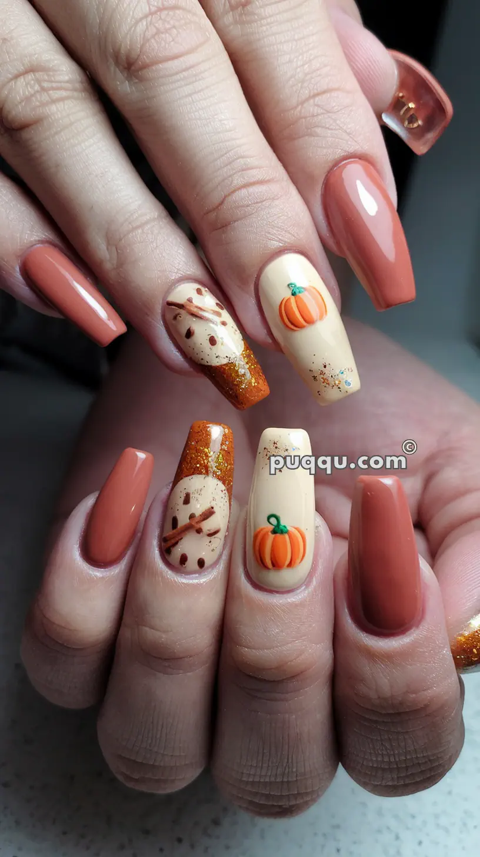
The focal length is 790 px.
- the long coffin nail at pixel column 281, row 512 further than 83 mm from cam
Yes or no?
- Yes.
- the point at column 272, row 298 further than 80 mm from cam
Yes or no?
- Yes.
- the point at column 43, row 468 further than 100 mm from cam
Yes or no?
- Yes.
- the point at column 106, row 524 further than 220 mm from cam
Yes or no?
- No.
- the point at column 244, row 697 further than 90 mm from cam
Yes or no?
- Yes.
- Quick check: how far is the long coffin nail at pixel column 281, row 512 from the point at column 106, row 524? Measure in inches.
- That's roughly 1.2 in.
